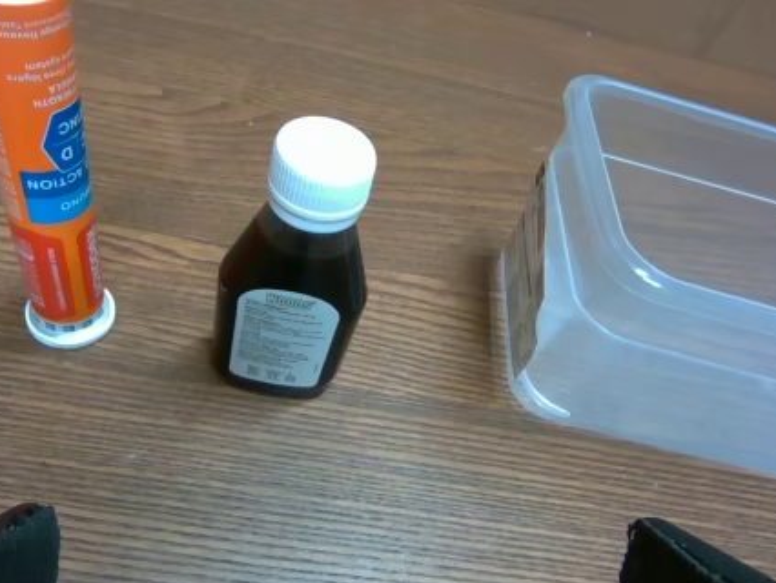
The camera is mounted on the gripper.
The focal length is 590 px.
Input: With pixel x growing to the right, is the x of the orange tube minus the x of the white cap near (x=323, y=166) negative or positive?
Output: negative
Input: If I'm facing the camera, should I look to my right or left of the white cap near (x=323, y=166) to find the orange tube?
Output: right
